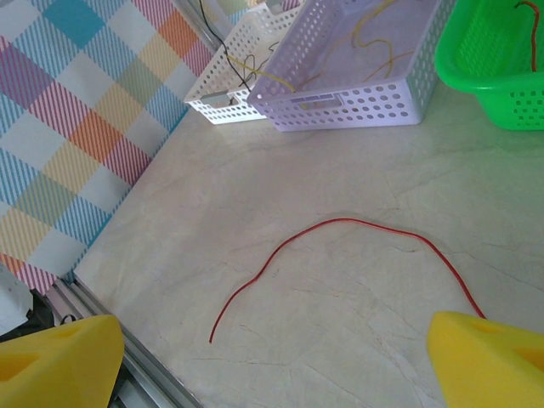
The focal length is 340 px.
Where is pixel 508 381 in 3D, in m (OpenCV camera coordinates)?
(0.046, 0.034, 0.064)

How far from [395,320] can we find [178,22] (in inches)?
34.68

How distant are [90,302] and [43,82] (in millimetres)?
455

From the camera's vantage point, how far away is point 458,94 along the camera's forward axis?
0.396 meters

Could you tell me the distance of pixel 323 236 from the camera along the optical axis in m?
0.395

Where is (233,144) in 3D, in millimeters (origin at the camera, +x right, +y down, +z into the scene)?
(-65, -115, 631)

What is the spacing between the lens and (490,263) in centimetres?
28.1

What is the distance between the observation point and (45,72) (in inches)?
26.62

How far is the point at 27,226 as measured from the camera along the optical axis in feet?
2.262

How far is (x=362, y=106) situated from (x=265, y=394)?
343 mm

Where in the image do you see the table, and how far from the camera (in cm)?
(340,323), 32.5 cm

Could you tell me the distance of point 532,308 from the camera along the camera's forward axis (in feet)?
0.814

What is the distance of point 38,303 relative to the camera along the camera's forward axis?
1.442 ft

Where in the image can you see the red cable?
(358,221)

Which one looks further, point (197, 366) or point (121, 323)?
point (121, 323)

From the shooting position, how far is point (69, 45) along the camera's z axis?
2.297 feet

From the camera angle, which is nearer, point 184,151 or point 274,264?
point 274,264

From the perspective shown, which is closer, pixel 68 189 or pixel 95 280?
pixel 95 280

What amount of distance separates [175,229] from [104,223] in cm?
31.6
